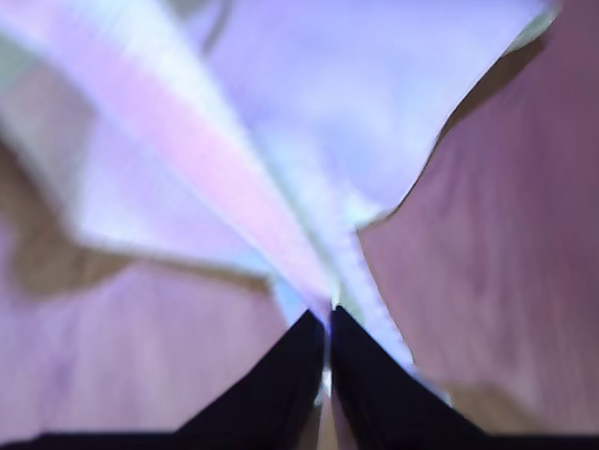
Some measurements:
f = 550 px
estimated 3D distance, the surface at (x=593, y=114) to the surface at (x=280, y=45) (centimeters) = 16
the surface at (x=51, y=159) camera range (centimeters) = 24
camera-to-surface at (x=280, y=45) distance (centimeters) = 25
the surface at (x=593, y=114) z distance from camera (centimeters) = 27
the surface at (x=38, y=167) depth from viewpoint (centimeters) = 24
estimated depth of the surface at (x=524, y=102) (centimeters) = 27
dist the surface at (x=562, y=355) to the surface at (x=51, y=159) (centimeters) = 24
